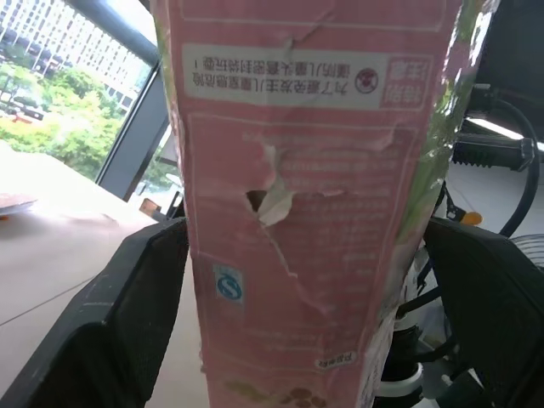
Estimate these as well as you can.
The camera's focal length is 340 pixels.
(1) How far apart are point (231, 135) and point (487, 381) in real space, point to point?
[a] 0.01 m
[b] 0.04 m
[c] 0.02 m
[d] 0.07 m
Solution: [d] 0.07 m
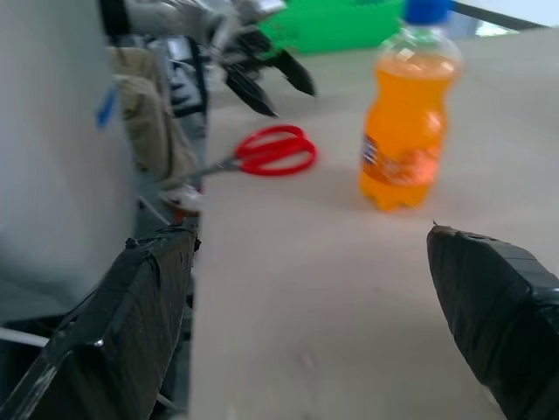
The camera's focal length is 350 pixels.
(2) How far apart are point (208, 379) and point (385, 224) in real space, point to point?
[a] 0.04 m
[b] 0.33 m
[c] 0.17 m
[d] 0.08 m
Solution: [c] 0.17 m
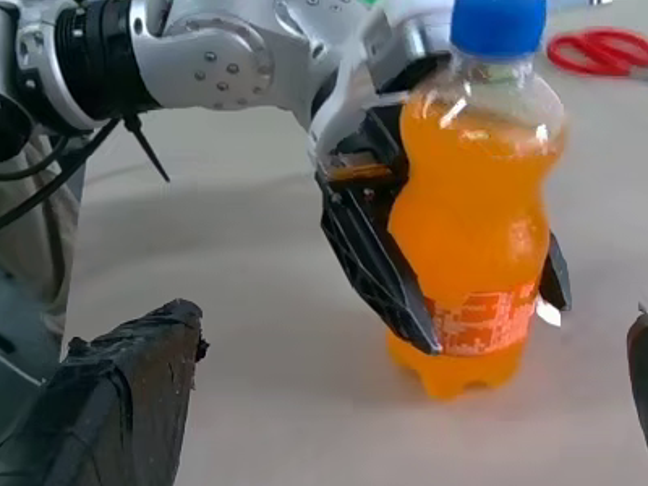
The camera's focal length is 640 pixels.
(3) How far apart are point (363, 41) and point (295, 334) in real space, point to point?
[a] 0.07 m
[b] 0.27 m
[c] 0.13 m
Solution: [c] 0.13 m
